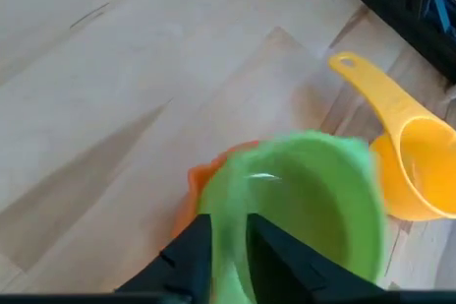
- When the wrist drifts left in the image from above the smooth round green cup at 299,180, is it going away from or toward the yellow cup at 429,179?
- away from
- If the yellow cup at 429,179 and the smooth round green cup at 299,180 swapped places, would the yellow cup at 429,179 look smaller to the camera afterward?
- no
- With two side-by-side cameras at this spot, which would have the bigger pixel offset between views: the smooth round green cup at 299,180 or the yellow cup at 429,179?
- the smooth round green cup
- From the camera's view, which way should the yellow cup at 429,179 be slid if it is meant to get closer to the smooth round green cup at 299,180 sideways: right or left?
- left
